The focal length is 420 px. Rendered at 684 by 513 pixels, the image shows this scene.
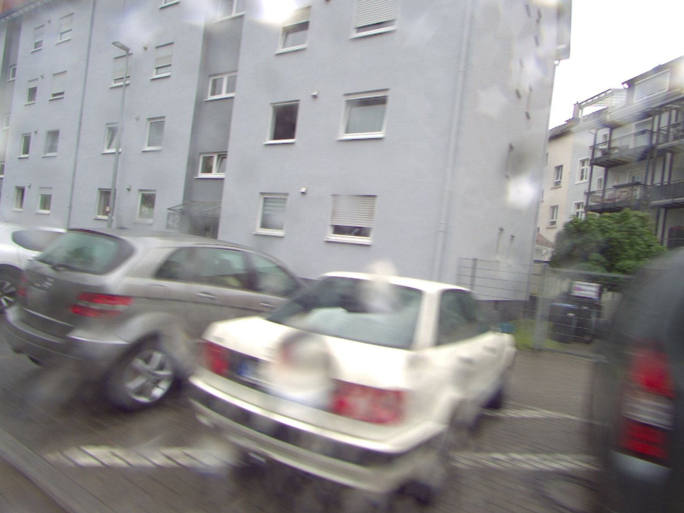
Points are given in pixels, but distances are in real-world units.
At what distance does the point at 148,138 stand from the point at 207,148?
3.36 meters

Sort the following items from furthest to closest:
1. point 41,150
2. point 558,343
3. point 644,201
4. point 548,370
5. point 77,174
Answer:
1. point 644,201
2. point 41,150
3. point 77,174
4. point 558,343
5. point 548,370

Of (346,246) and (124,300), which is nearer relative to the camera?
(124,300)

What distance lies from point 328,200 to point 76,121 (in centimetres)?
1507

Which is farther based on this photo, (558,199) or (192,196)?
(558,199)

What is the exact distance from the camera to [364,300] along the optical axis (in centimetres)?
418

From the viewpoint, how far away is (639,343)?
2.11m

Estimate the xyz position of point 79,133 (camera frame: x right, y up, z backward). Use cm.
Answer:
(-1203, 543, -1978)

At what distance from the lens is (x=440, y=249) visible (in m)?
9.93

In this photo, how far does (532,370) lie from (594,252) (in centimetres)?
916

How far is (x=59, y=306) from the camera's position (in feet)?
12.3

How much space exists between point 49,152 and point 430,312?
24.9 m

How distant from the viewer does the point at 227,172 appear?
46.6ft

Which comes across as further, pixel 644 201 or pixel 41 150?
pixel 644 201

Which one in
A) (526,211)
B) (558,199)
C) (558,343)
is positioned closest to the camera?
(558,343)

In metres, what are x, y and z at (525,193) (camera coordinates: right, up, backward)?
(7.32, 2.44, -16.73)

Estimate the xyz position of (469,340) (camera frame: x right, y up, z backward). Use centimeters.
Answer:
(99, -63, -324)

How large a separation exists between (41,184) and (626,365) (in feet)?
84.3

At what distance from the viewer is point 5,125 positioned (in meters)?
25.4

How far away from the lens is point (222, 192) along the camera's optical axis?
14787 mm

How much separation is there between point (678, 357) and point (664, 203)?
2880cm

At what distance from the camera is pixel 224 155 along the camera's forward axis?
16837 mm

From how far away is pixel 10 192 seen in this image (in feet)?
76.6
